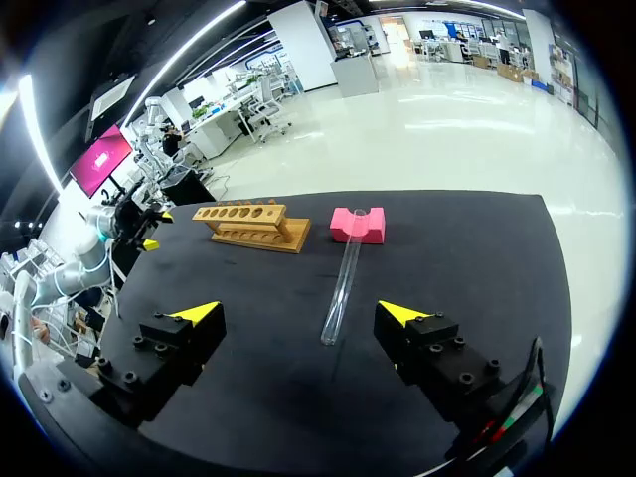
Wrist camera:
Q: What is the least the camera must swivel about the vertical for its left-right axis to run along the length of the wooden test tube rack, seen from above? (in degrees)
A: 17°.
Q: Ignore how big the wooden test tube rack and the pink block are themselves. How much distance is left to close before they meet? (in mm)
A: 58 mm.
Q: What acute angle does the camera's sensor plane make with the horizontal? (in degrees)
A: 42°.
